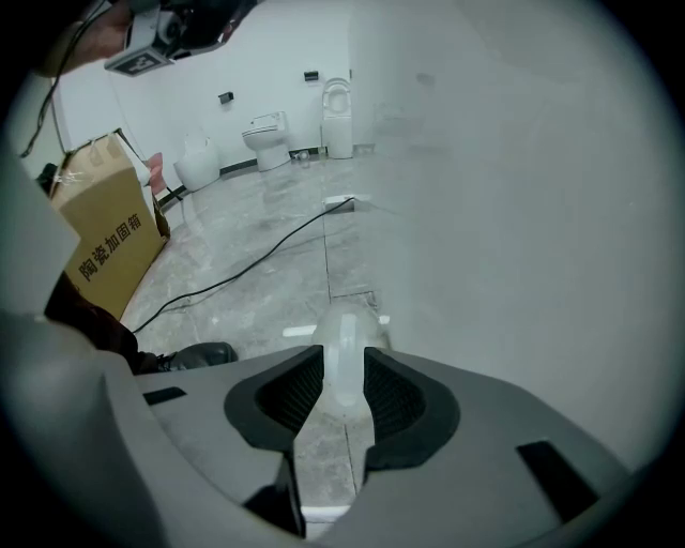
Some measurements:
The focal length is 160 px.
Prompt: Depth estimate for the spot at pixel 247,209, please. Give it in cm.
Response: 74.8 cm

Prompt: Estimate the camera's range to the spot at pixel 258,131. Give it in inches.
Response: 45.5 in

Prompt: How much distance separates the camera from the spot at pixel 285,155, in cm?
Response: 175.3 cm

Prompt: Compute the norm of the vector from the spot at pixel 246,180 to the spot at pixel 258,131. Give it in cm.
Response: 49.7 cm

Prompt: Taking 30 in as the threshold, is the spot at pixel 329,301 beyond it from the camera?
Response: no

